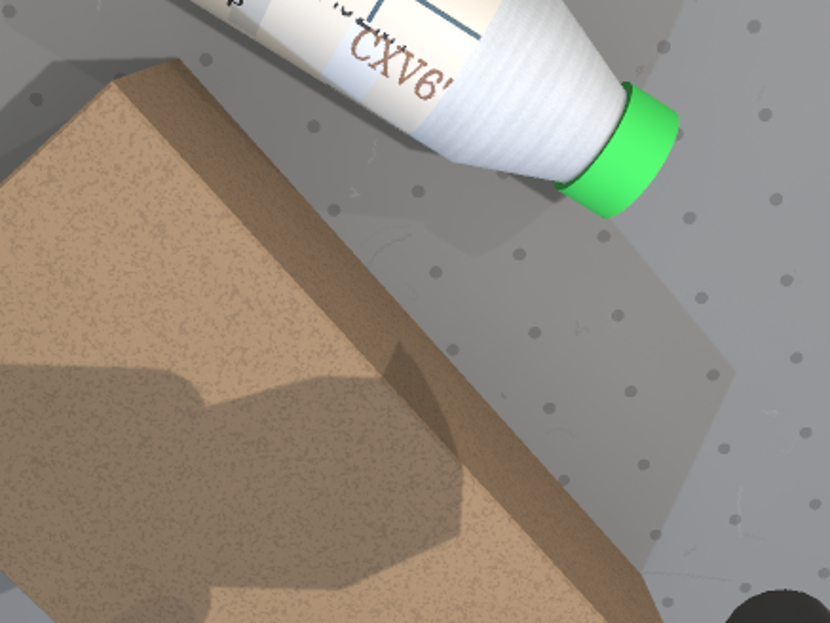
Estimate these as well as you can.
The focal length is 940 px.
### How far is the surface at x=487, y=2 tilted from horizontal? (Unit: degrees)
32

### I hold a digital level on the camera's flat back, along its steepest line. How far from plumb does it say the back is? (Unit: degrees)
71

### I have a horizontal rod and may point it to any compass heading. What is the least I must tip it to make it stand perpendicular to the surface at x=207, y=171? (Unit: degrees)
1

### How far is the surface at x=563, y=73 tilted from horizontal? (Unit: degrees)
32

